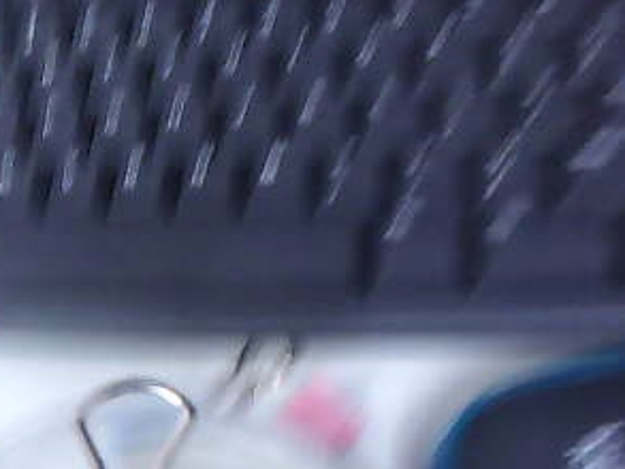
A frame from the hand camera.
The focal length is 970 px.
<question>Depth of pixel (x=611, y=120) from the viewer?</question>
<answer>0.245 m</answer>
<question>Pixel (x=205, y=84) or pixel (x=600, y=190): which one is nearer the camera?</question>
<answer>Pixel (x=600, y=190)</answer>
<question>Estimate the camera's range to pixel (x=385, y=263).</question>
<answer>0.235 m</answer>
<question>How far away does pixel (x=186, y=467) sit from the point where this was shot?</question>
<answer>0.233 m</answer>
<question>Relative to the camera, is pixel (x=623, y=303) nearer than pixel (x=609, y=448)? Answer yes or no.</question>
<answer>No</answer>
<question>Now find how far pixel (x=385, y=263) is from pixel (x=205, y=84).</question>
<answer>0.079 m</answer>
